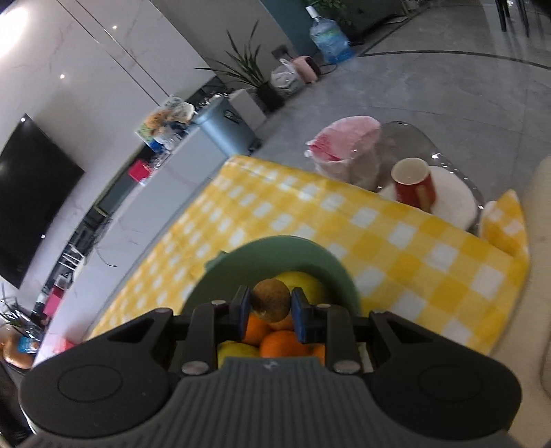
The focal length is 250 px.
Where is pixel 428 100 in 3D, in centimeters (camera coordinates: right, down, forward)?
(74.3, -62.3, 93.9)

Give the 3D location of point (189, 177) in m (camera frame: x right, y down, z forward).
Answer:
(-0.552, -0.369, 1.651)

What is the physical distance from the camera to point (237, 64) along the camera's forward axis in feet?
5.551

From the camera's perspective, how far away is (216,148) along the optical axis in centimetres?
165.7

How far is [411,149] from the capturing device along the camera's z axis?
53.4cm

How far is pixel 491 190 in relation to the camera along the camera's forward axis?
56.7cm

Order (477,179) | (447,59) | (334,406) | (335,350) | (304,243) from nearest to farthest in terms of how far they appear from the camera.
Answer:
(334,406), (335,350), (304,243), (477,179), (447,59)

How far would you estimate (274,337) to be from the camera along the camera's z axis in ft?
0.689

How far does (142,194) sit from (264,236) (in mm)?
1451

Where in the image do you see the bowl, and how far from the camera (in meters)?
(276, 250), 0.250 meters

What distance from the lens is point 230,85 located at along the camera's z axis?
1.775 metres

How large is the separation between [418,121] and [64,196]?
2.136m

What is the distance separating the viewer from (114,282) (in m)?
1.603

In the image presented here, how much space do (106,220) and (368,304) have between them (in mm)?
1979

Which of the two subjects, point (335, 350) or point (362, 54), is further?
point (362, 54)

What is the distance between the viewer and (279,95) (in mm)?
1784

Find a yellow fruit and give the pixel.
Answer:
(305, 284)

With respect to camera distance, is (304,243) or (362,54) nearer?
(304,243)

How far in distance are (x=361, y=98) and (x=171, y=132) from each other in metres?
1.248
